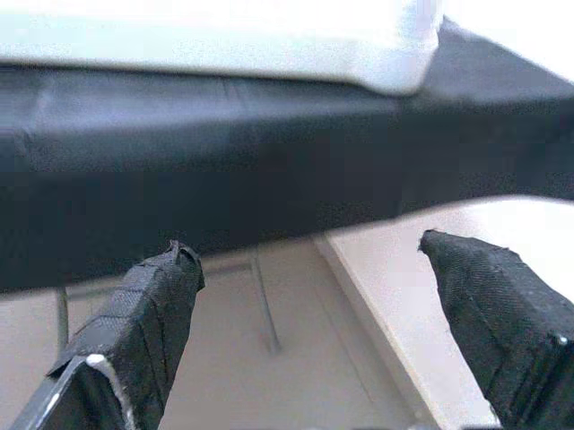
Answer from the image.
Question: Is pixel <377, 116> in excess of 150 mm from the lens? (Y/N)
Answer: Y

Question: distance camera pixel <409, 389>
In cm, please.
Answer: About 76.1 cm

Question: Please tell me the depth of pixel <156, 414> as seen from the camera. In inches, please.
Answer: About 2.9 in

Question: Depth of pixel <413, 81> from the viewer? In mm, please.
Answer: About 251 mm

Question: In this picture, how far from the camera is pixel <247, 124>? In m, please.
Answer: About 0.209 m

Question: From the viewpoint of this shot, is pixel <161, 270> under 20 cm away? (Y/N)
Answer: Y

